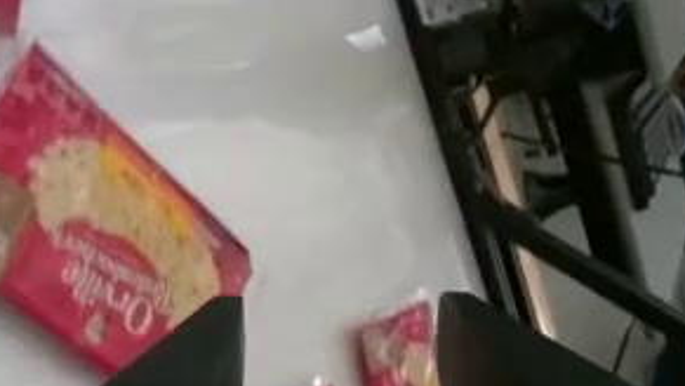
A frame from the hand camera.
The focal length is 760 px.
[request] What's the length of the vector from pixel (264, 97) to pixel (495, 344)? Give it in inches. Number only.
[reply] 15.2
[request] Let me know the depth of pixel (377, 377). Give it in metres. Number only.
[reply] 0.489
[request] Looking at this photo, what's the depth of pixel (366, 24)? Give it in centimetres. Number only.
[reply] 60.1
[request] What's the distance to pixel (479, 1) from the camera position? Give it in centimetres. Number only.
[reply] 70.5
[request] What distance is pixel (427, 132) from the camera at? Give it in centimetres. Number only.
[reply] 66.2
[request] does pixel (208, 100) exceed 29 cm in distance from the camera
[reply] Yep
